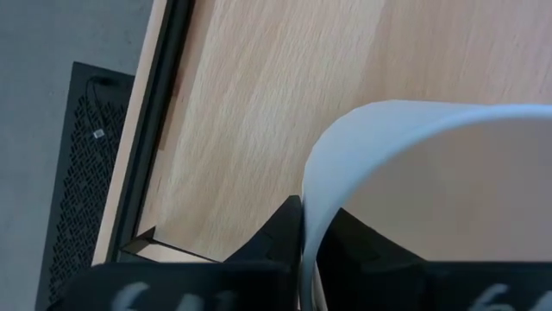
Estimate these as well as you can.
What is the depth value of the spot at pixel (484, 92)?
Around 14.1 cm

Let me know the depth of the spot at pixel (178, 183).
Around 15.8 cm

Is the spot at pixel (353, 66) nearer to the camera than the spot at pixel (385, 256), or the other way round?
The spot at pixel (385, 256)

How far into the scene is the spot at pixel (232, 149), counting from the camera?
Around 15.4 cm

